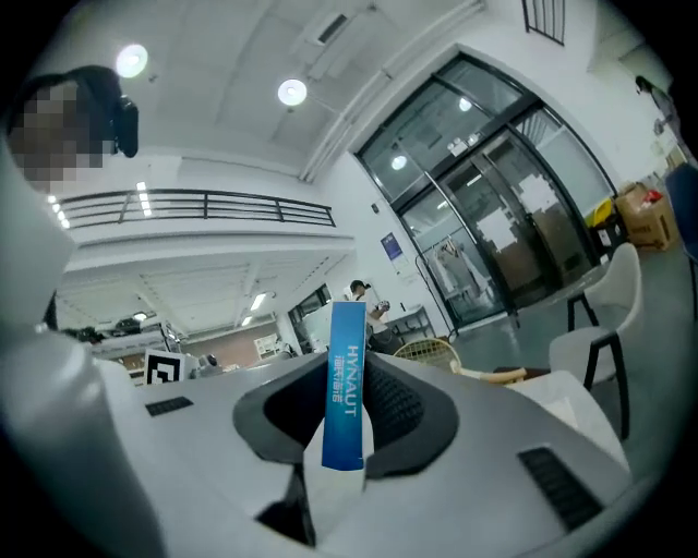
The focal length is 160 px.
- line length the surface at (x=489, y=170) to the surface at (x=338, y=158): 10.3 ft
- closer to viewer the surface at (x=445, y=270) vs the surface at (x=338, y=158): the surface at (x=445, y=270)
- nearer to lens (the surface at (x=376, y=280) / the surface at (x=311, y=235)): the surface at (x=311, y=235)
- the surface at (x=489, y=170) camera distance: 6.0 ft
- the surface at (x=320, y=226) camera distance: 9.7 ft
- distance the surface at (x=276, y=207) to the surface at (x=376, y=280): 7.8 ft
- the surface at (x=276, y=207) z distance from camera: 9.2 ft
